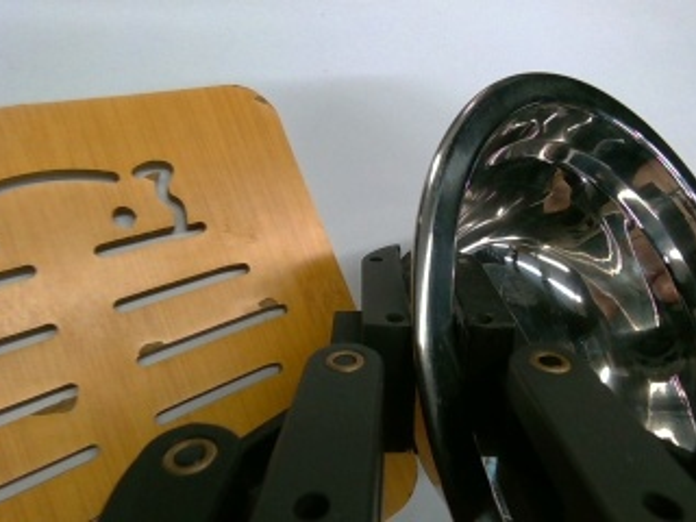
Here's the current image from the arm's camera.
[request] Can you see a slotted wooden board?
[reply] yes
[request] Please report the distance between the lens and point (694,322). I need it in cm.
[reply] 16.1
[request] How far away from the viewer does the shiny steel bowl at (612,270) sit? I need it in cm.
[reply] 17.0
[request] Can you tell how far point (368,227) is from the camera? I need it in cm.
[reply] 16.6
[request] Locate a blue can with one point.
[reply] not in the image
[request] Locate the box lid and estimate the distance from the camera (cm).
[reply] not found
